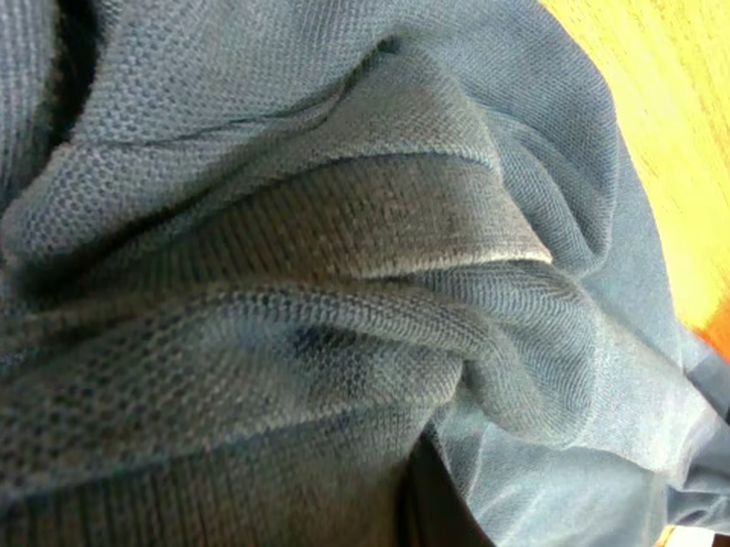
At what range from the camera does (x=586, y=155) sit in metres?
0.14

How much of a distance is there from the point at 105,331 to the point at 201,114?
0.04m

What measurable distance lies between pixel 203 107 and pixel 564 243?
0.333 ft

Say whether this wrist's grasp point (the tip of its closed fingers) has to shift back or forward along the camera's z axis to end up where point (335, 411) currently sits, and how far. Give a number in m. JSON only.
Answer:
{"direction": "back", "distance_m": 0.022}

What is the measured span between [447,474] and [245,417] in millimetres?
30

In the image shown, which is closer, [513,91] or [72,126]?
[72,126]

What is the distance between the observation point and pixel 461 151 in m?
0.09

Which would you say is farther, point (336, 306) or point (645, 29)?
point (645, 29)

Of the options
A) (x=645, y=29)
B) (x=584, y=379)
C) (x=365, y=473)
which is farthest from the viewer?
(x=645, y=29)

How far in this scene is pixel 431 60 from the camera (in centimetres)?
9.9

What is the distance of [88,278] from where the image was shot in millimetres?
77

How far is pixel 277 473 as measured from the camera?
6.8 cm

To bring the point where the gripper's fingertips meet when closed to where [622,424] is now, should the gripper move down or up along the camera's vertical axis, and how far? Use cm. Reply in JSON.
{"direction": "down", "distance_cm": 3.1}

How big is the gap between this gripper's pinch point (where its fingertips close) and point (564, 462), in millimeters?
133

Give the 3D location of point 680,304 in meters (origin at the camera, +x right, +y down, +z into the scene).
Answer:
(0.195, 0.019, 0.291)

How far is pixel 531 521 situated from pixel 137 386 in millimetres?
182

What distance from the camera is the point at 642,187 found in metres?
0.21

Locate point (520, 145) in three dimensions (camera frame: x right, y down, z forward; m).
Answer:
(0.041, -0.034, 0.127)

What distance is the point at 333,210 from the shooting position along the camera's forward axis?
0.266ft

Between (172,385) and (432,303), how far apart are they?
40 millimetres

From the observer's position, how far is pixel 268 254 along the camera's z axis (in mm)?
77

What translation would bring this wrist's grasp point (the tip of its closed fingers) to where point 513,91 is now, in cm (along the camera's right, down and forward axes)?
(3.3, -8.1, 3.0)

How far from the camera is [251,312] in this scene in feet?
0.23

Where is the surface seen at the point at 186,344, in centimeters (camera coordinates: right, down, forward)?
(-2.3, 0.9, 6.6)

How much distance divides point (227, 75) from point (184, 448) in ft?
0.18

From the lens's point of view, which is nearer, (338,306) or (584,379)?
(338,306)

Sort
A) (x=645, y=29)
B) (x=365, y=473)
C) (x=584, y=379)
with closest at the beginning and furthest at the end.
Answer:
(x=365, y=473) < (x=584, y=379) < (x=645, y=29)
